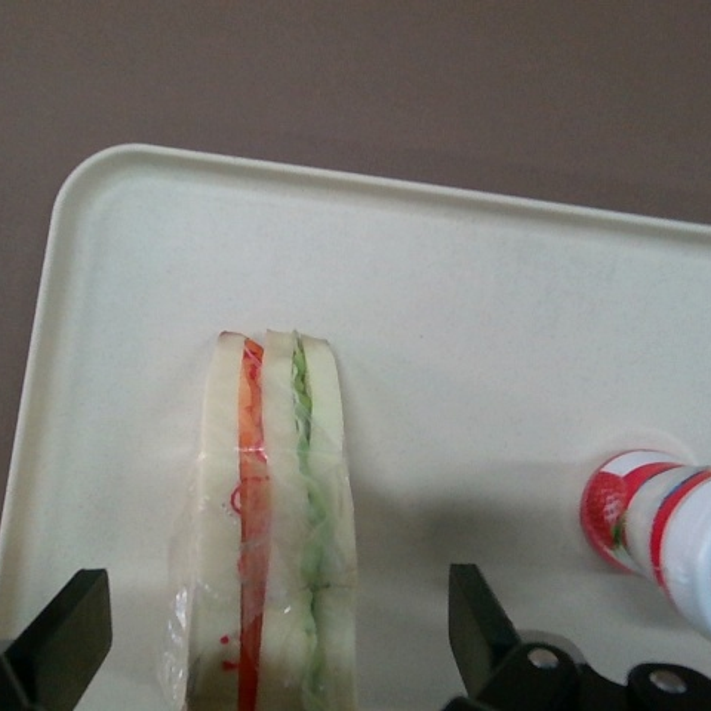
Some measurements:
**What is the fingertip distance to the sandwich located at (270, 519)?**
I estimate 0.8 cm.

